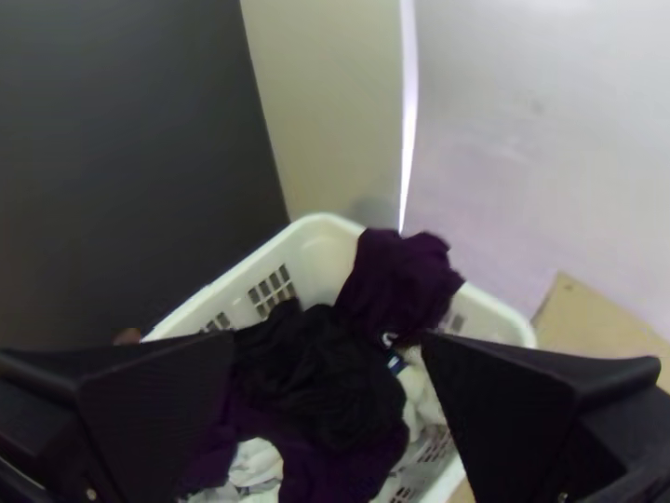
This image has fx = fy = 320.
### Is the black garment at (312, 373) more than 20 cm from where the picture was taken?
yes

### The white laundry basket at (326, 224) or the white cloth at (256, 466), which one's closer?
the white cloth

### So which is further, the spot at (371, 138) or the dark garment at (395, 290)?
the spot at (371, 138)

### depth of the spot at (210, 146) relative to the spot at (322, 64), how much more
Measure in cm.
20.3 cm

